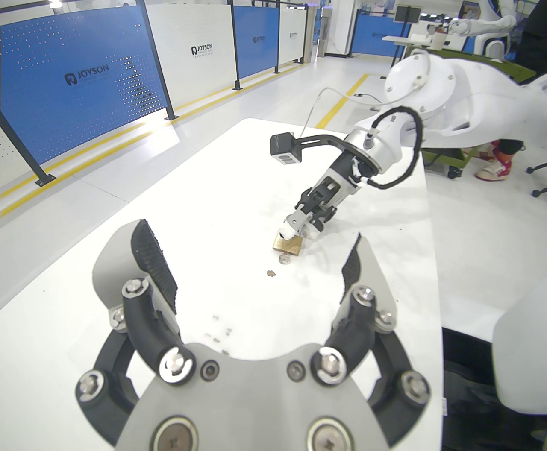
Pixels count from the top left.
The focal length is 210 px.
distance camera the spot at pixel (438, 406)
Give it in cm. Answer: 20.1
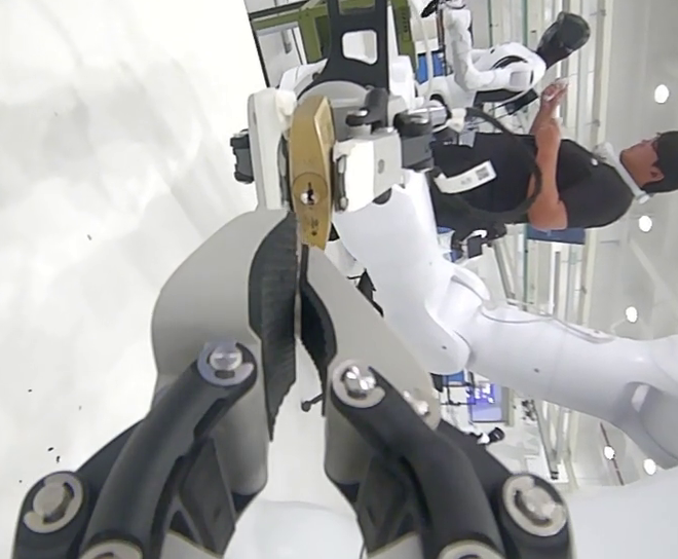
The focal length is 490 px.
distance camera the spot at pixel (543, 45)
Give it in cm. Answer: 244.7
